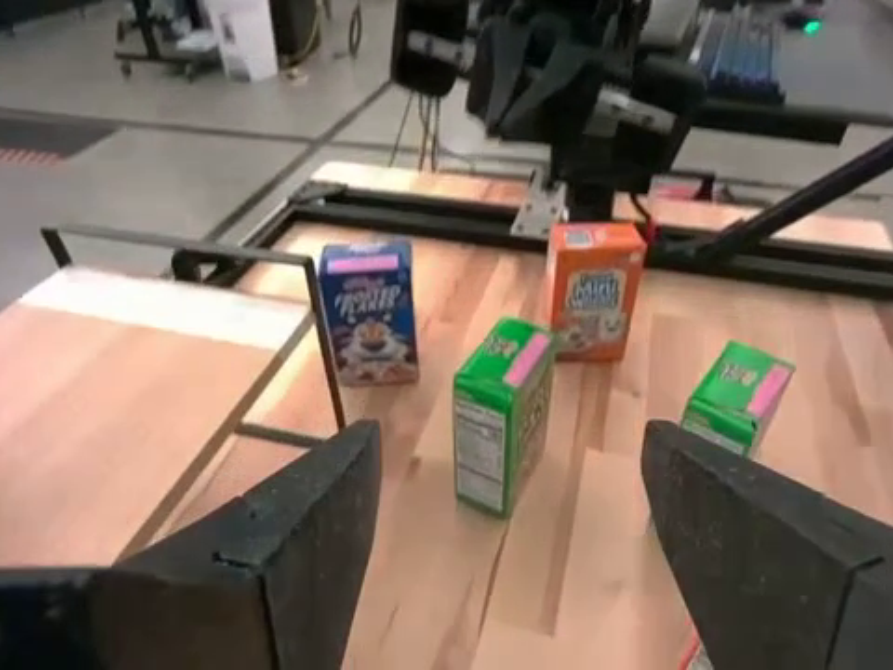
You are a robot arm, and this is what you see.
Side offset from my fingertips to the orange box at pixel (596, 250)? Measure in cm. 9.8 cm to the right, roughly.
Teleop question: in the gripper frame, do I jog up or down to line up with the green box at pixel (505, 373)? It's down.
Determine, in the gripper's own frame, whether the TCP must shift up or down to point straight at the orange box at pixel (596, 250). Move the gripper down.
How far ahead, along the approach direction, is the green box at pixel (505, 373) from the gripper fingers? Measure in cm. Around 24.5 cm to go.
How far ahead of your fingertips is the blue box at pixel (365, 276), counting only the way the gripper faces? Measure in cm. The blue box at pixel (365, 276): 36.1 cm.
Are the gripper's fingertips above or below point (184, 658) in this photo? The gripper's fingertips appear above point (184, 658) in the photo.
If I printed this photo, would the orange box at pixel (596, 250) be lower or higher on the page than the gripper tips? The orange box at pixel (596, 250) is higher in the photo.
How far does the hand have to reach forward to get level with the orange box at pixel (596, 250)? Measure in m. Approx. 0.384 m.
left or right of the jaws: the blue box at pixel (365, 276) Left!
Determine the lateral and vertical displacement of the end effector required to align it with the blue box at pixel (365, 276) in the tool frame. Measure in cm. Move the gripper 8.4 cm to the left and 5.8 cm down.
